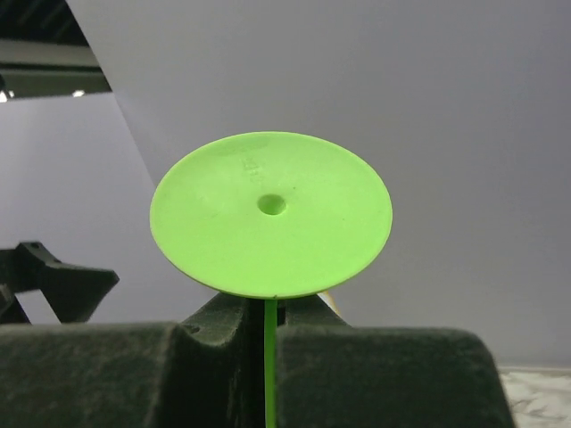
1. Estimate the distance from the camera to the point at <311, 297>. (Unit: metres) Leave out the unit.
0.093
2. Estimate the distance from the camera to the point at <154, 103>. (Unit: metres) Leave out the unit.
0.947
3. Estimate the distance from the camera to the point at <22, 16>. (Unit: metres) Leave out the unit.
2.364
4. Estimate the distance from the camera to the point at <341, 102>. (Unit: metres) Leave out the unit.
0.701
